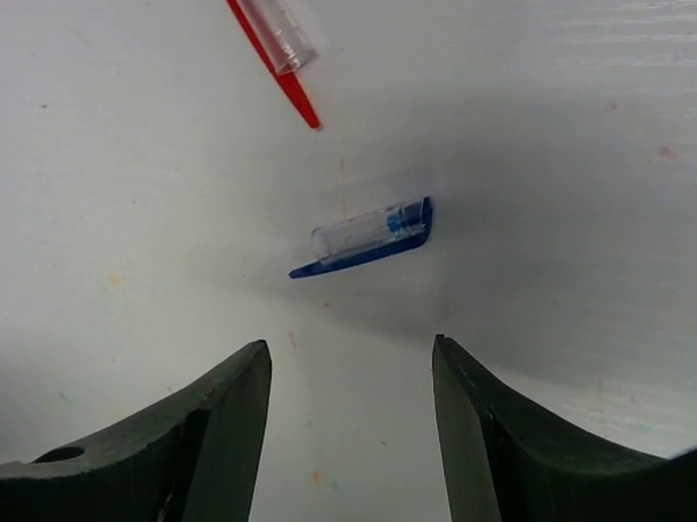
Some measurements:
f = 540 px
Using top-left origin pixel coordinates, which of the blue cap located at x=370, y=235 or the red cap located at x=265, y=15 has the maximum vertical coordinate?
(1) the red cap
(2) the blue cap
2
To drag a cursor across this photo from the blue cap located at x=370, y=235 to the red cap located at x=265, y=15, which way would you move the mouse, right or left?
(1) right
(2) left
2
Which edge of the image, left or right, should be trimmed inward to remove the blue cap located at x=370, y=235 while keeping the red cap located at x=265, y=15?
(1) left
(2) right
2
